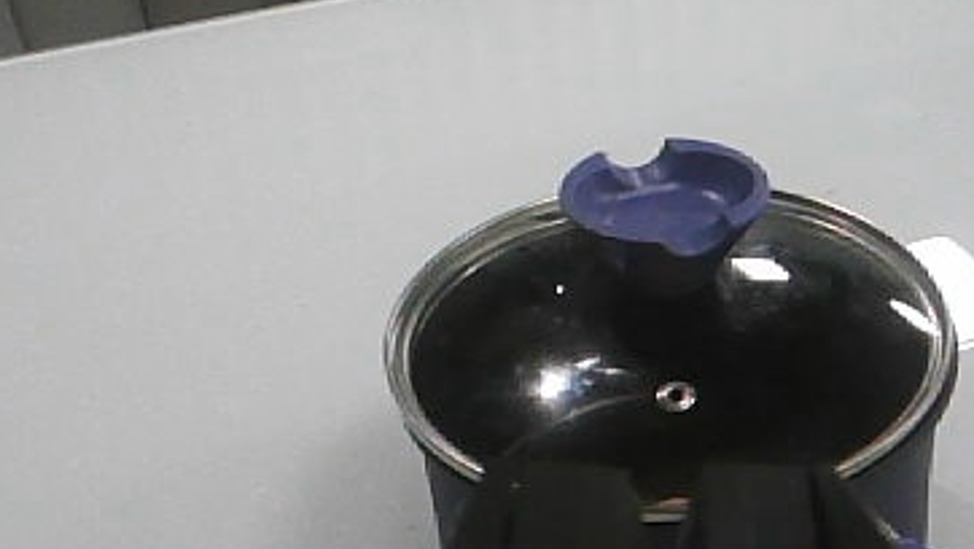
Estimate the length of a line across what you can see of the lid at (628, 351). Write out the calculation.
Real size ~ 16.9 cm
Edges: (388, 363), (952, 337)
Size in the image = sqrt((952 - 388)**2 + (363 - 337)**2) = 565 px
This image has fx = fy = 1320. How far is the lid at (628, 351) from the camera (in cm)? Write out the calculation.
Distance from the camera = focal length * real size / size in the image = 1320 * 16.9 / 565 = 39.5 cm
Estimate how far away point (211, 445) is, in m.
0.505
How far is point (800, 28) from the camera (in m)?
0.815
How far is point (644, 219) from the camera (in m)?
0.380
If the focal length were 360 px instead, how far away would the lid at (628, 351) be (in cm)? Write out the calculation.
Distance from the camera = focal length * real size / size in the image = 360 * 16.9 / 565 = 10.8 cm
